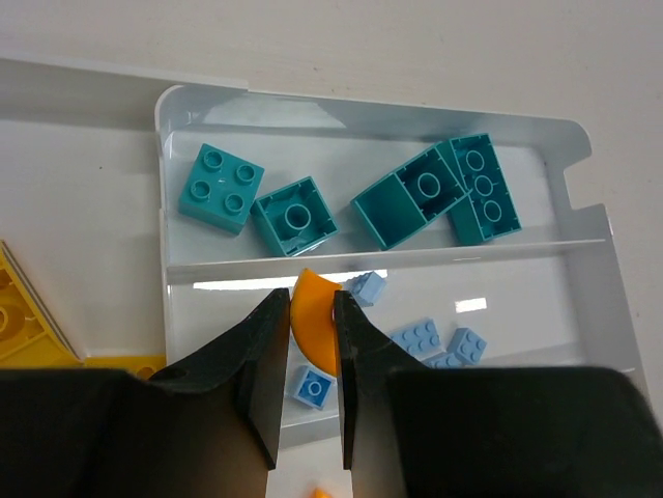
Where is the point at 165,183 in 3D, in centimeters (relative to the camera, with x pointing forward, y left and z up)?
(19.6, 8.2, 3.5)

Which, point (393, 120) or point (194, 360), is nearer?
point (194, 360)

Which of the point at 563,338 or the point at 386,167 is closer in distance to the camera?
the point at 386,167

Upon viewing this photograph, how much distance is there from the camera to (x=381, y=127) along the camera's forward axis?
0.237 m

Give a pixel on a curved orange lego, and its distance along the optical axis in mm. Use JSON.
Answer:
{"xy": [314, 330], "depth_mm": 147}

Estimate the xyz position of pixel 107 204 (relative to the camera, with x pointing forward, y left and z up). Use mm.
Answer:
(191, 108, 24)

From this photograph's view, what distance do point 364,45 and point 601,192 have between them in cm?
21.3

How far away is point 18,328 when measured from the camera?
15.5 centimetres

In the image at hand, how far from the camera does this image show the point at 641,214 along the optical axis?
32.2 centimetres

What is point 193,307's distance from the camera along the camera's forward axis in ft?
0.636

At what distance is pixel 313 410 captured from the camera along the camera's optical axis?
202 millimetres

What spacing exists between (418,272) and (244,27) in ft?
0.577

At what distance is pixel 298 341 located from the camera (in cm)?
14.7

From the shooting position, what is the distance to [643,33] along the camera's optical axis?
1.221ft

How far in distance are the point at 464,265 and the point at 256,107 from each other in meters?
0.152

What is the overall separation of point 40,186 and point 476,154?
0.230m

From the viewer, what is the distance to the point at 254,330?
0.337ft

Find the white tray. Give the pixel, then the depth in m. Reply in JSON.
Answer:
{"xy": [579, 224], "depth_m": 0.270}

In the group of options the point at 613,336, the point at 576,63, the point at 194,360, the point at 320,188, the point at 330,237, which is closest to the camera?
the point at 194,360
